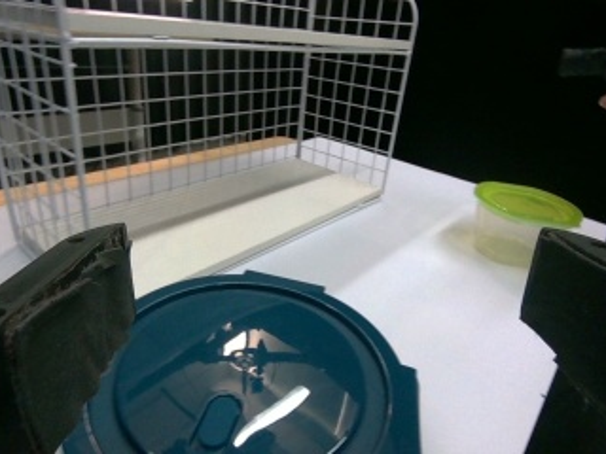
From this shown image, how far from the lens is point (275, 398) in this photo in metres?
0.172

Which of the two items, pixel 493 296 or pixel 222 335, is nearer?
pixel 222 335

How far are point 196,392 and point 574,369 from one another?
5.46 inches

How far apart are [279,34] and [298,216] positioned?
19.7 cm

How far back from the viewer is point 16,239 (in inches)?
14.46

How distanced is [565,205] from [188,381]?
1.407ft

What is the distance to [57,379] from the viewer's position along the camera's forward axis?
6.4 centimetres

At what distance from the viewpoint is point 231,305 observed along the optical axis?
0.224m

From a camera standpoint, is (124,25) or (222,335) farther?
(124,25)

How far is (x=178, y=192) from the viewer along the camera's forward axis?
0.477 metres

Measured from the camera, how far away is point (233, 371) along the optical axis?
0.183 meters

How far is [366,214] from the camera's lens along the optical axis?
1.682 ft

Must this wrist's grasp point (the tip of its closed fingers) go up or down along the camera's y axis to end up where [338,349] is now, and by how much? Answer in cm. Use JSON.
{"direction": "down", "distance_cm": 5.3}

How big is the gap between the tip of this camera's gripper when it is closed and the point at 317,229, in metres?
0.347

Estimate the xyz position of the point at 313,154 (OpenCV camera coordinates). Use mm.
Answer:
(16, -114, 644)

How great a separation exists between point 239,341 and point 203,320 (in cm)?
2.4

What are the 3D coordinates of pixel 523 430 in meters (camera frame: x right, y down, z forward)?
(0.134, 0.124, 0.252)

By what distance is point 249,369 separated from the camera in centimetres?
18.5

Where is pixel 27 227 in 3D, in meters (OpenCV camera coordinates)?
(-0.251, 0.001, 0.365)

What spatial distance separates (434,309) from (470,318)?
0.030 metres

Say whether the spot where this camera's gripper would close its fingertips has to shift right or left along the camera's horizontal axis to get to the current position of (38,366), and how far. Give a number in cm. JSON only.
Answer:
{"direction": "left", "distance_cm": 4.5}

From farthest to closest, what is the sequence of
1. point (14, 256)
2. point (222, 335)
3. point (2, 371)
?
point (14, 256) → point (222, 335) → point (2, 371)

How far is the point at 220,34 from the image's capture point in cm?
27.5

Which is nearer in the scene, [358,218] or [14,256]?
[14,256]

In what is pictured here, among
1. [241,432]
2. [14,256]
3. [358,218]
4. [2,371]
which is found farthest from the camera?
[358,218]

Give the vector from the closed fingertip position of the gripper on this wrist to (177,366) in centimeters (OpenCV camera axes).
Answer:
(-6.2, 5.5, 6.8)

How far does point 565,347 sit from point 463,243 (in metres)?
0.414
